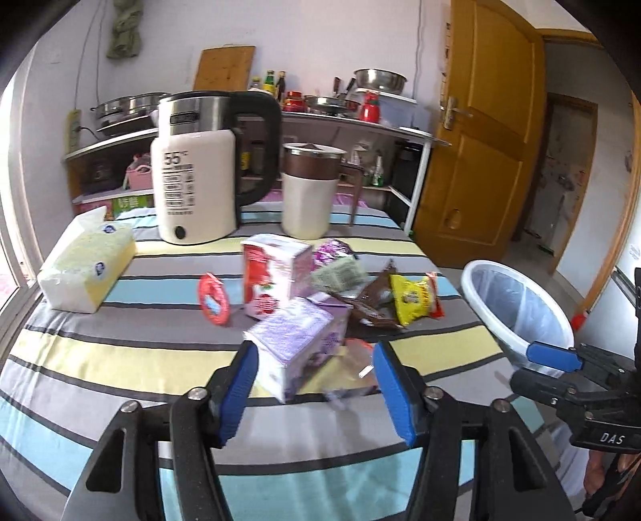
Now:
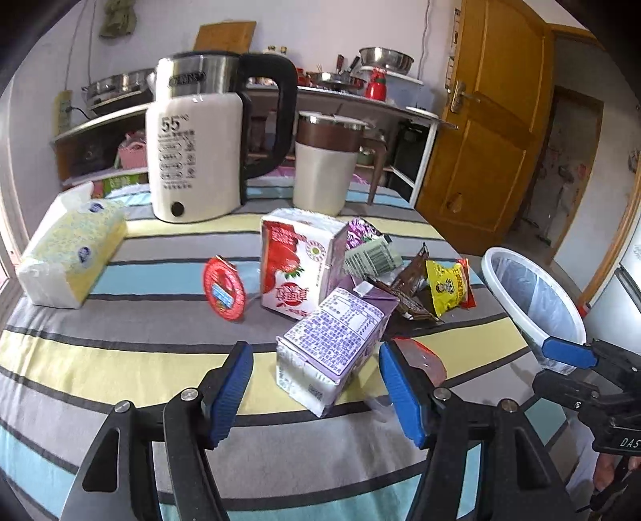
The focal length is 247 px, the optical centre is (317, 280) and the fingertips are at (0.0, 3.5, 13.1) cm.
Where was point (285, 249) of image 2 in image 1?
[259, 267]
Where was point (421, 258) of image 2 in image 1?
[387, 273]
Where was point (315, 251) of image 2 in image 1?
[282, 268]
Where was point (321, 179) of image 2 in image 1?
[304, 205]
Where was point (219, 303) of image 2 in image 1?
[210, 311]
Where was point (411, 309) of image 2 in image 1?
[371, 317]
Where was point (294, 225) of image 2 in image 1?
[264, 247]
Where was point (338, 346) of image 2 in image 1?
[289, 339]
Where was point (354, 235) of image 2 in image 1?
[328, 255]
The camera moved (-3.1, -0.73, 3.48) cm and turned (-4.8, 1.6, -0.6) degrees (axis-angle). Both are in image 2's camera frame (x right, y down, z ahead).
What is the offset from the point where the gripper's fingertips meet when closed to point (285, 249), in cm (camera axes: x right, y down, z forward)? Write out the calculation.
In image 1: (259, 267)
Lens distortion: small
With the camera's turn undone = (259, 267) rotated by (4.8, -1.6, 0.6) degrees = (251, 245)
Parallax in x = 251 − 285 = -34 px
Pixels from centre = 251 − 317 = -66 px
Depth = (focal length × move right − pixels from centre × move ahead) ÷ parallax = (247 × (-3.1) − (-66) × 3.48) ÷ (-34) = (-765.7 − (-229.68)) ÷ (-34) = -536.02 ÷ (-34) = 15.8 cm
Right of the camera = (x − centre x) × depth ÷ focal length = (285 − 317) × 15.8 ÷ 247 = -2.0 cm
Down from the camera = (y − centre y) × depth ÷ focal length = (249 − 280) × 15.8 ÷ 247 = -2.0 cm
From the fingertips = (right, down, depth) − fingertips = (-2.0, -2.0, 15.8) − (0.0, 3.5, 13.1) = (-2.0, -5.5, 2.7) cm
Between the fingers? no
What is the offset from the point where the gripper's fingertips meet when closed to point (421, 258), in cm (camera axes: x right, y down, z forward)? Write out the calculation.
In image 1: (387, 273)
Lens distortion: too large to triangulate
Depth ≈ 21.3 cm
Right of the camera ≈ 9.6 cm
Down from the camera ≈ -2.0 cm
From the fingertips = (right, down, depth) − fingertips = (9.6, -2.0, 21.3) − (0.0, 3.5, 13.1) = (9.6, -5.5, 8.2) cm
Between the fingers? no
